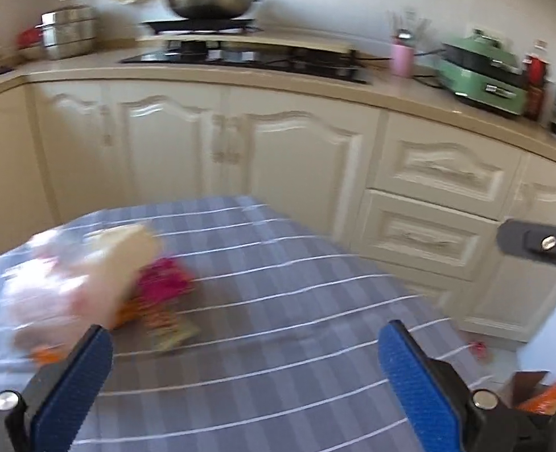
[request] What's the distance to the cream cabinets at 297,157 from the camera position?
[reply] 36.4 inches
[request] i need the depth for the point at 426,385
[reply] 3.2 inches
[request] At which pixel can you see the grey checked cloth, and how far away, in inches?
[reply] 270,419, 8.7 inches
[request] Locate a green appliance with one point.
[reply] 482,79
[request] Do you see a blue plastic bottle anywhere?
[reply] no
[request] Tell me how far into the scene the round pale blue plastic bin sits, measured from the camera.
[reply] no round pale blue plastic bin in this image
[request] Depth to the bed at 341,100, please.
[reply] no bed visible
